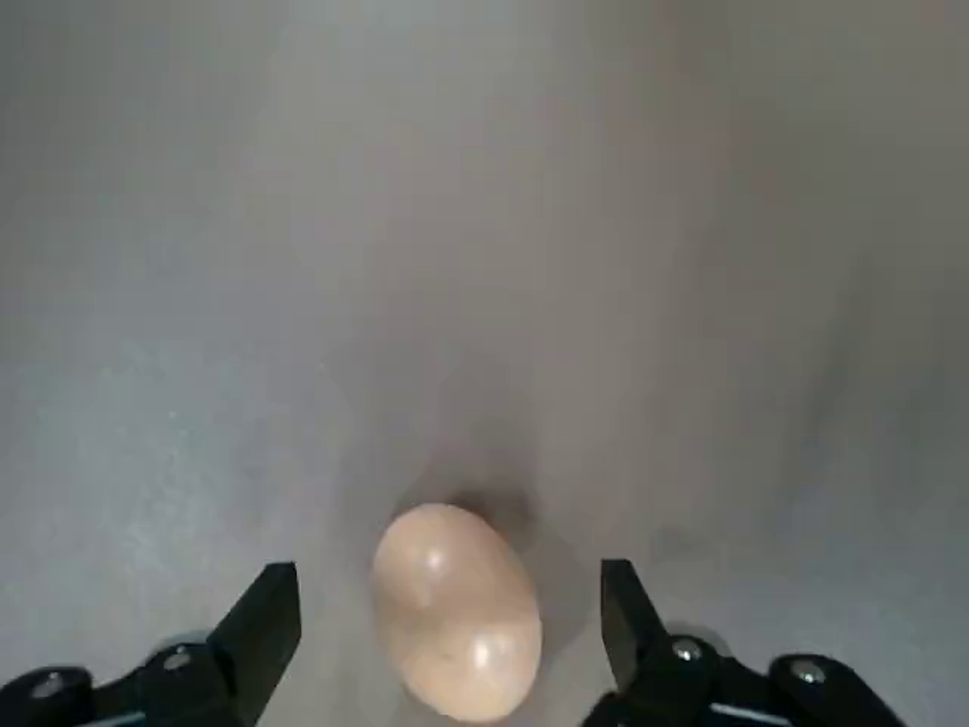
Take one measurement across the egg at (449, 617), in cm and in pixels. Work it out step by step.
Physical span ≈ 4.2 cm
Edges: (387, 651), (528, 575)
Span in the image = sqrt((528 - 387)^2 + (651 - 575)^2) = 160 px
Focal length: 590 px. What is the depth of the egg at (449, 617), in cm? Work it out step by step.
Depth = focal length * physical span / span in the image = 590 * 4.2 / 160 = 15.5 cm
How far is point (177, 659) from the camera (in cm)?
9.9
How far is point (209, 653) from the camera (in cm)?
10.6
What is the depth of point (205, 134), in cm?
19.2
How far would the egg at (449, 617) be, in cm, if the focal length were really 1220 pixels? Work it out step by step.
Depth = focal length * physical span / span in the image = 1220 * 4.2 / 160 = 32.0 cm
